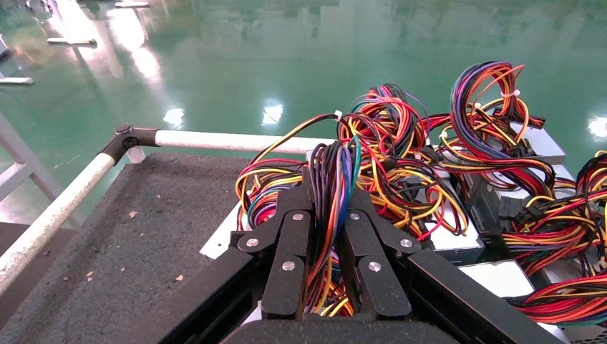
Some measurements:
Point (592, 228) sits 262 mm from the camera.
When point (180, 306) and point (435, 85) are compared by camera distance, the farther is point (435, 85).
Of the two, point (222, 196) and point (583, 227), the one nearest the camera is point (583, 227).
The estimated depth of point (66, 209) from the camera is 423 mm.
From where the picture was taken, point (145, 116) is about 2035 mm away.
